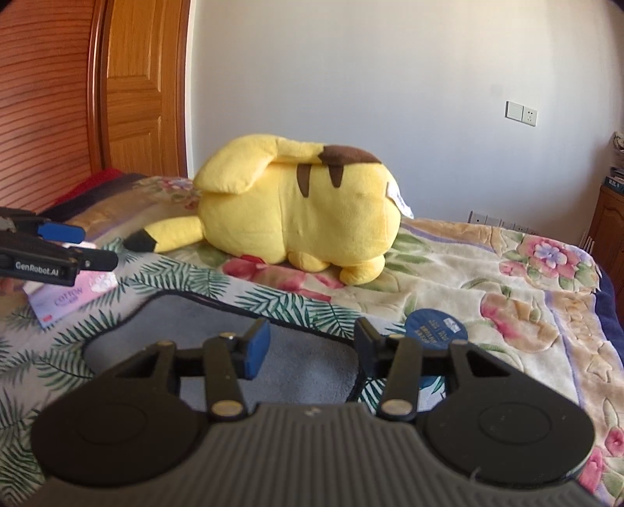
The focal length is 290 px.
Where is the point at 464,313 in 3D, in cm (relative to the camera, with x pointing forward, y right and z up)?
(41.2, 24.1, -9.1)

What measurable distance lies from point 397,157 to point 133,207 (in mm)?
1157

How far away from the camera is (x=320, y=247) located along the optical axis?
0.47 metres

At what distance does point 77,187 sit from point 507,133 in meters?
1.71

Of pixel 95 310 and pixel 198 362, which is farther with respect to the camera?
pixel 95 310

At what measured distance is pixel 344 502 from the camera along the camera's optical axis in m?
0.03

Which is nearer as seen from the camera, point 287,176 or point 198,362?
point 198,362

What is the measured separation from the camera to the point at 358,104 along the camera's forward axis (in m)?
1.25

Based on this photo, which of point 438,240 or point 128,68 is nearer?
point 438,240

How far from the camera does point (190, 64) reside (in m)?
1.42

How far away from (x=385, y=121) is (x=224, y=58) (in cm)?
101.5

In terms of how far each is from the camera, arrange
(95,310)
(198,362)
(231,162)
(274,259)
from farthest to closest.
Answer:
(274,259), (231,162), (95,310), (198,362)

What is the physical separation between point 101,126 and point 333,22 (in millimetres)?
1152

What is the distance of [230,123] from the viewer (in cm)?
153.5

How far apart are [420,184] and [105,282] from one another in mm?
1344

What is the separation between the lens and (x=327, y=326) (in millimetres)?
354

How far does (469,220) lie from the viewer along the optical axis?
1304mm

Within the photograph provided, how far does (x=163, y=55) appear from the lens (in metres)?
1.22

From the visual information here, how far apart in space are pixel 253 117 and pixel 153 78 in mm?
666

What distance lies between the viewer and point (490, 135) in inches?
42.54

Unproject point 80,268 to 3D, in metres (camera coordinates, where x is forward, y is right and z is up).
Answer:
(0.157, -0.167, -0.008)

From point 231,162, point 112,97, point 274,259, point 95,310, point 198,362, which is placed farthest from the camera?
point 112,97

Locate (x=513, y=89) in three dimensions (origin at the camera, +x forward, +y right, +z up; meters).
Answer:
(0.932, 0.923, 0.772)
